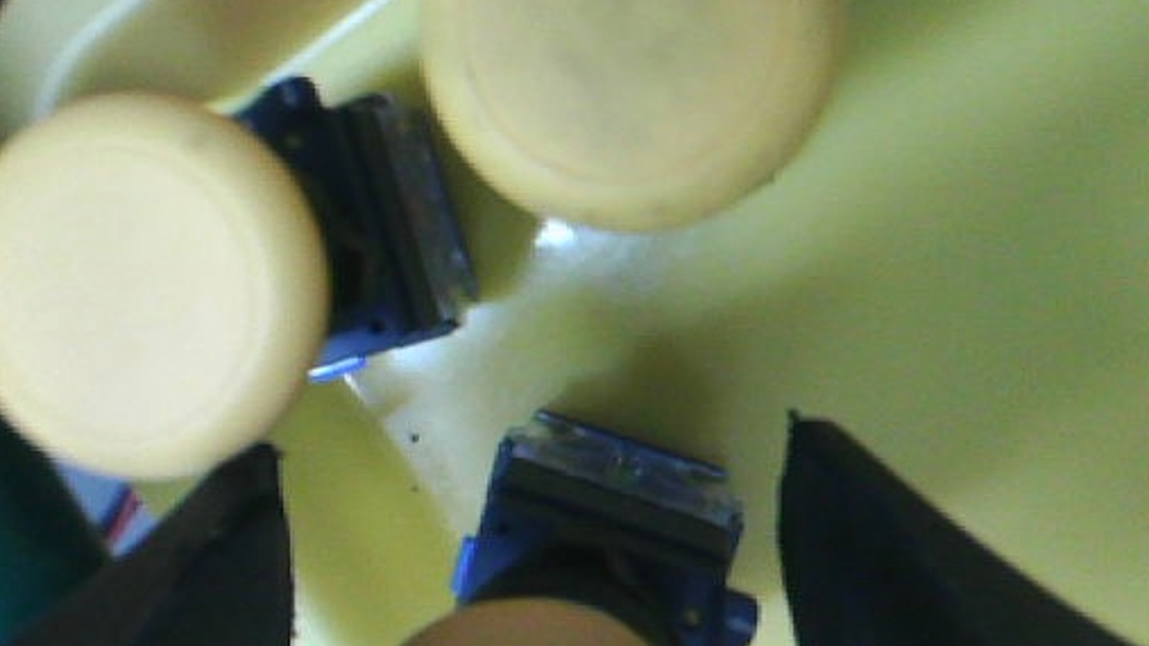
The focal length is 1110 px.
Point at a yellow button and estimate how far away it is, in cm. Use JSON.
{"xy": [139, 273], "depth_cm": 10.8}
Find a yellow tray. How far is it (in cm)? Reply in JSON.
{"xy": [996, 273], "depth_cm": 16.9}
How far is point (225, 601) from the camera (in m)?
0.092
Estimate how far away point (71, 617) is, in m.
0.081
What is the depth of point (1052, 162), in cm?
16.7
